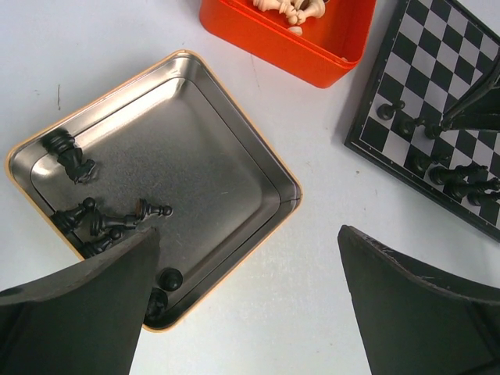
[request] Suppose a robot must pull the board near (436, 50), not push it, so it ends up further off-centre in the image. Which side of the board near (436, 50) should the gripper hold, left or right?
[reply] Right.
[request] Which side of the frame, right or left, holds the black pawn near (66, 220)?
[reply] Left.
